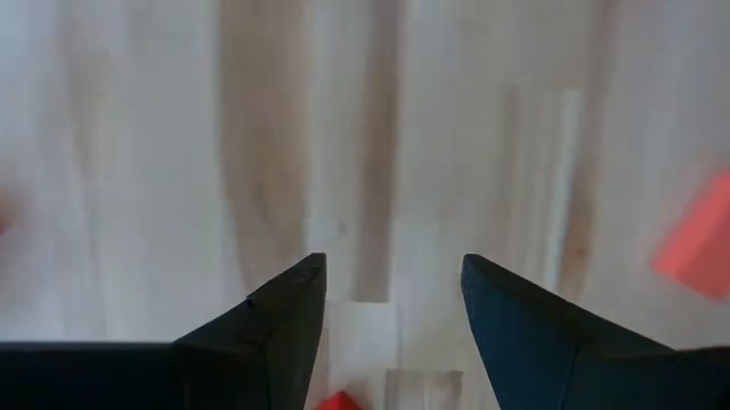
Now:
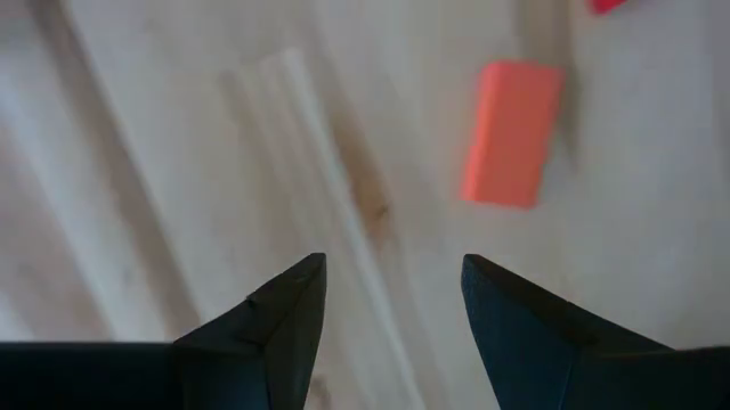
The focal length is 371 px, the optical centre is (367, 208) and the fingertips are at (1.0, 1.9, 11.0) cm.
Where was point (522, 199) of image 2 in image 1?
[718, 292]
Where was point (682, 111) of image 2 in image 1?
out of view
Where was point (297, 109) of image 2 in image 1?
[554, 147]
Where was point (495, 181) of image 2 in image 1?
[700, 268]
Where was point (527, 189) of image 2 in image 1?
[727, 285]
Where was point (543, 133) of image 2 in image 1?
out of view
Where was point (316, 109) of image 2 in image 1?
[569, 154]
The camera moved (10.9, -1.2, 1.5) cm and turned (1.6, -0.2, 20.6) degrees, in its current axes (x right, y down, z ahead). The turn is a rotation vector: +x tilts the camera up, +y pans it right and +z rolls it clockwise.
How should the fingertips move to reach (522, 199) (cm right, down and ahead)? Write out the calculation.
Match in image 1: (718, 292)
Lens distortion: small
Corrected for the turn = (718, 292) rotated by (-1.6, 0.2, -20.6) degrees = (730, 173)
Parallax in x = 730 - 522 = 208 px
Pixels from centre = 730 - 367 = 363 px
Depth = (focal length * move right - pixels from centre * move ahead) / parallax = (371 * 10.9 - 363 * 1.5) / 208 = (4043.9 - 544.5) / 208 = 3499.4 / 208 = 16.8 cm
Right of the camera = (x - centre x) * depth / focal length = (522 - 367) * 16.8 / 371 = 7.0 cm
Down from the camera = (y - centre y) * depth / focal length = (199 - 208) * 16.8 / 371 = -0.4 cm
Offset = (right, down, depth) - fingertips = (7.0, -0.4, 16.8) - (1.0, 1.9, 11.0) = (6.0, -2.3, 5.8) cm
Would the fingertips close on that exact spot? no
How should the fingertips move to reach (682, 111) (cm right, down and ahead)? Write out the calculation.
Match in image 1: out of view, so can't triangulate
Depth by eye ~ 17.5 cm
Right of the camera ~ 15.1 cm
Down from the camera ~ -4.7 cm
Offset = (right, down, depth) - fingertips = (15.1, -4.7, 17.5) - (1.0, 1.9, 11.0) = (14.1, -6.6, 6.5) cm
Would the fingertips close on that exact spot? no
